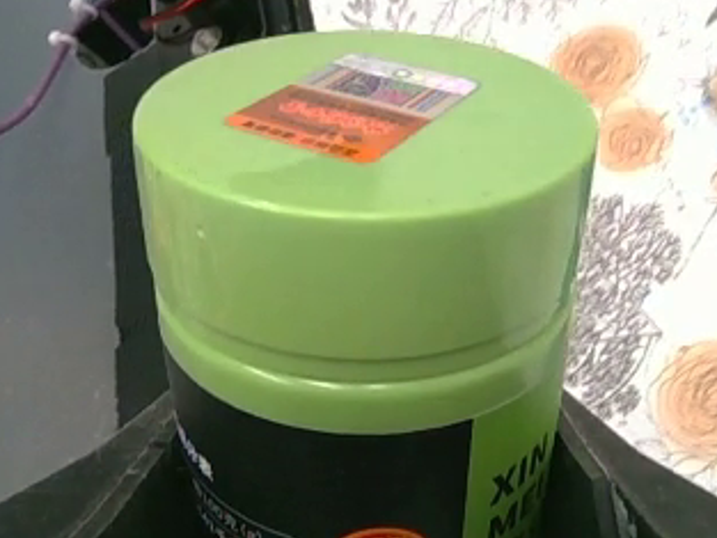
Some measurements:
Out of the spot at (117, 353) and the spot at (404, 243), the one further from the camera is the spot at (117, 353).
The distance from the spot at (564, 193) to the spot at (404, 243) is 17 mm.
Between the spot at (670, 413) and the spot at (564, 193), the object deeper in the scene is the spot at (670, 413).
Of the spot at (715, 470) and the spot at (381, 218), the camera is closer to the spot at (381, 218).
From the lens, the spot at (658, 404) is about 284 mm away.
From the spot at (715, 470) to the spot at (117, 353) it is 269 mm.
